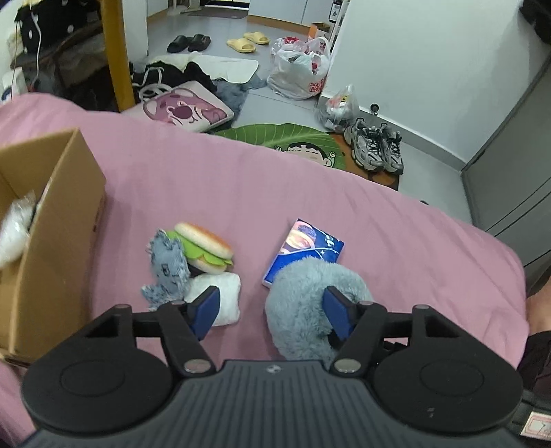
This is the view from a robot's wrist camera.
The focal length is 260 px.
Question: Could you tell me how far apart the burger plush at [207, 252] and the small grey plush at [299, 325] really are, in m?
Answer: 0.089 meters

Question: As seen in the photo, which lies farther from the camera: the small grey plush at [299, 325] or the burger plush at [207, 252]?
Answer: the burger plush

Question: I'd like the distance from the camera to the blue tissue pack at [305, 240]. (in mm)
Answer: 227 millimeters

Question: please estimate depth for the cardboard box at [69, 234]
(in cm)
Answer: 15.3 centimeters

